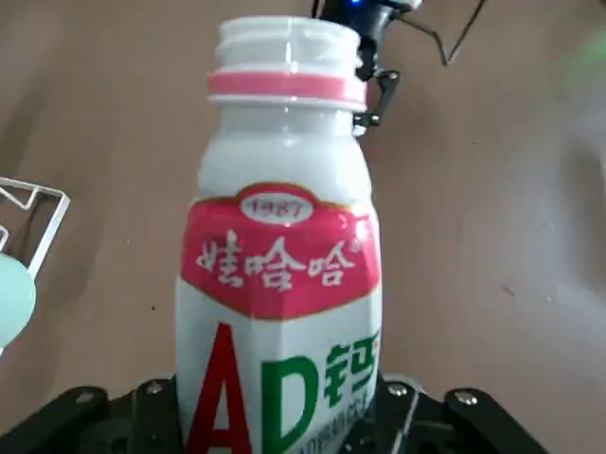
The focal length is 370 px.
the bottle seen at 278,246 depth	7.3 cm.
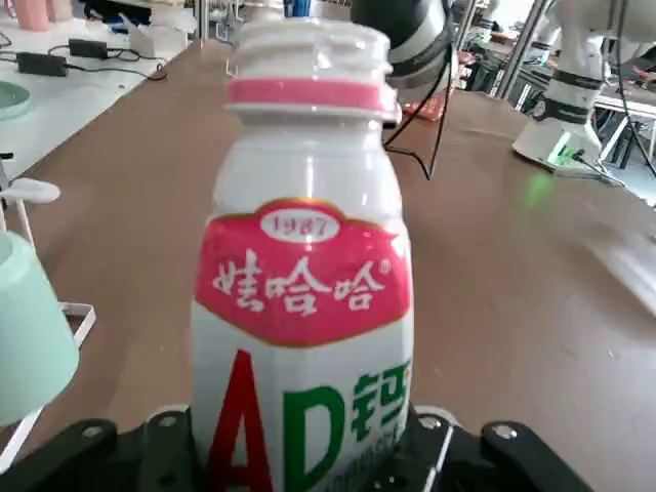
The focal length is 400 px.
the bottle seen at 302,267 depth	7.7 cm.
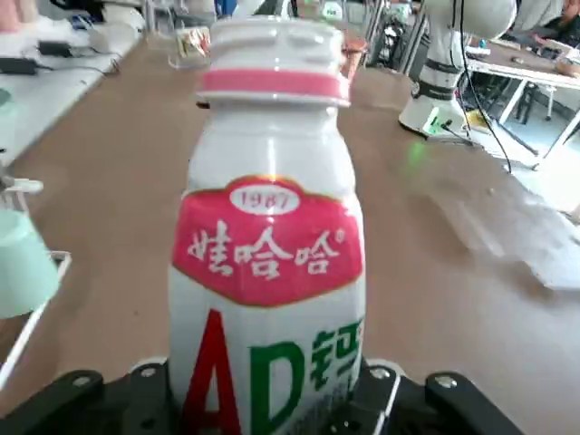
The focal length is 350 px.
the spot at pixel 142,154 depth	73.9 cm.
